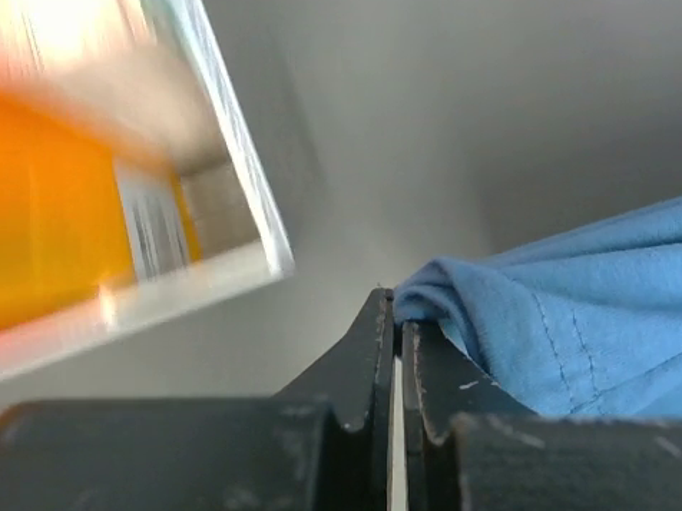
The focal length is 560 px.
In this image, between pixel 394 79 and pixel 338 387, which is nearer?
pixel 338 387

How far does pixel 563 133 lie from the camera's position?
1.178 feet

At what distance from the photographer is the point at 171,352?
361mm

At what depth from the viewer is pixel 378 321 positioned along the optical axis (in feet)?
0.385

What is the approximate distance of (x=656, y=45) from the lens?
35.8cm

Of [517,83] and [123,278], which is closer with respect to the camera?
[123,278]

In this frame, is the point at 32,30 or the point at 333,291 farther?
the point at 333,291

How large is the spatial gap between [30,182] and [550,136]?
11.68 inches

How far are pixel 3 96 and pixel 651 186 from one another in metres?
0.363

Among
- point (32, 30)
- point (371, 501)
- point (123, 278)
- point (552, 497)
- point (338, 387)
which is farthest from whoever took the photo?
point (123, 278)

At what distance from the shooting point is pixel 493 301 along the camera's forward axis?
124mm

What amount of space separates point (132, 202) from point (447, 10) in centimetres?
23.2

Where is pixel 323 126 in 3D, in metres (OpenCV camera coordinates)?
(-0.011, -0.083, 0.359)

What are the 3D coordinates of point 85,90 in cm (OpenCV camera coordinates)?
(-9.1, -5.9, 20.6)

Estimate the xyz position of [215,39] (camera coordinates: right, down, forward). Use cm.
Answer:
(-7.9, -13.8, 35.8)

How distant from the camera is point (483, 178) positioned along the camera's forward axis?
1.179ft

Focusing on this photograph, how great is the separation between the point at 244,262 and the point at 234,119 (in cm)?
10.1

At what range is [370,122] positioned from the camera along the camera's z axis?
35.9 centimetres

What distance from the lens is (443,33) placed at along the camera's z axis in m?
0.358

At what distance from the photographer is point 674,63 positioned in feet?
1.175

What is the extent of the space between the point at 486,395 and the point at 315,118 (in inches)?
11.85

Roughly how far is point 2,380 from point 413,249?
0.860 ft

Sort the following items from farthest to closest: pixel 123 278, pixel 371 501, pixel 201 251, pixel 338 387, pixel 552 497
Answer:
pixel 201 251, pixel 123 278, pixel 338 387, pixel 371 501, pixel 552 497
